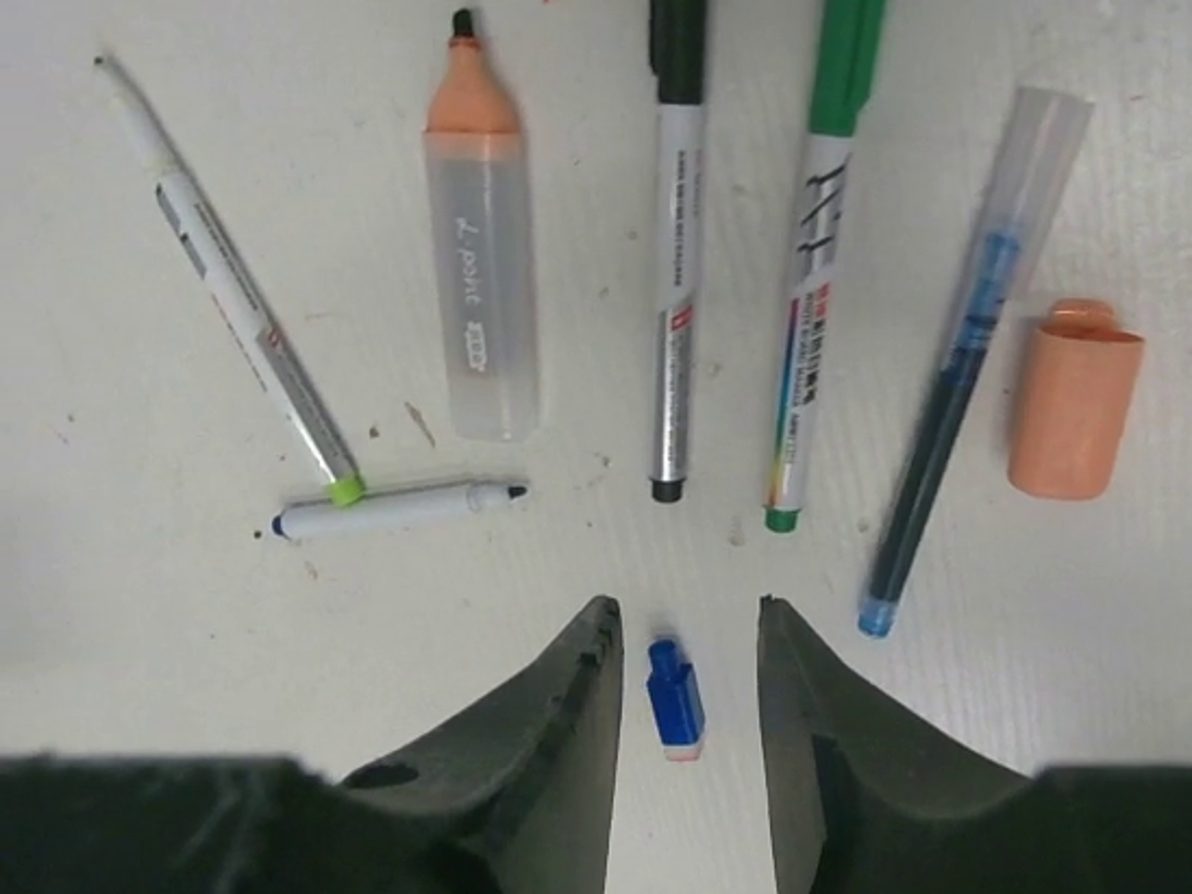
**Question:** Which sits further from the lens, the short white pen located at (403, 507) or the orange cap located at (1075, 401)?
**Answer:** The short white pen

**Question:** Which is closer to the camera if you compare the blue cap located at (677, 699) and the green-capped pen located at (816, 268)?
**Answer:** The green-capped pen

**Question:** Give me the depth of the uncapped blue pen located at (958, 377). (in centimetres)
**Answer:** 20.4 cm

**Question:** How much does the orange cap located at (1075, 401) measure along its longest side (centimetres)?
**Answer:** 4.7 cm

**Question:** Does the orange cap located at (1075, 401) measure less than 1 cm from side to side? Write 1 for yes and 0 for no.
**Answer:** 0

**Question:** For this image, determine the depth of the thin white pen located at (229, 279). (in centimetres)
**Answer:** 23.3 cm

